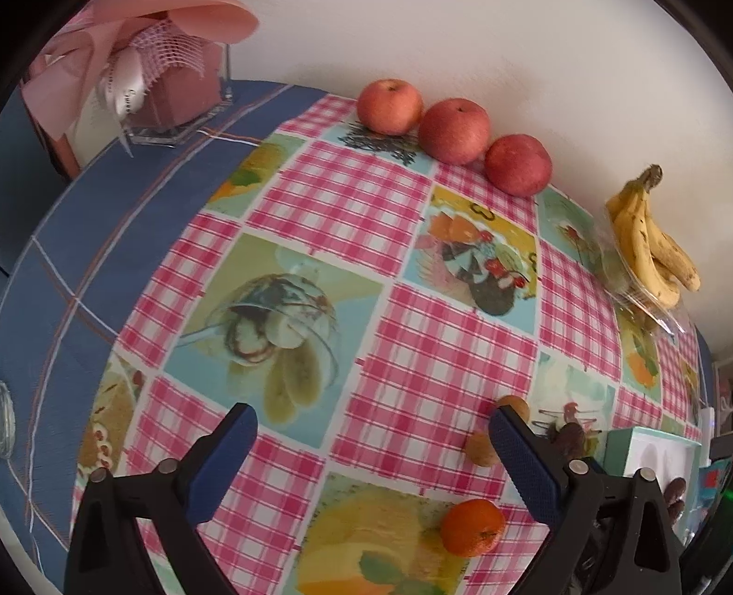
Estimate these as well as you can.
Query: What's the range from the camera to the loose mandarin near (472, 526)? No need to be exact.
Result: 11 cm
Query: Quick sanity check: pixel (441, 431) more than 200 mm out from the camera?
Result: nope
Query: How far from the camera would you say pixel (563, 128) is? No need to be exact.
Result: 24 cm
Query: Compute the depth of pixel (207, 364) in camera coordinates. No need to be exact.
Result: 15 cm
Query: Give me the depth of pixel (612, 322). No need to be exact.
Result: 22 cm
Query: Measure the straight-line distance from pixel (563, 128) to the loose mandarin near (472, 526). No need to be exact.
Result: 41 cm
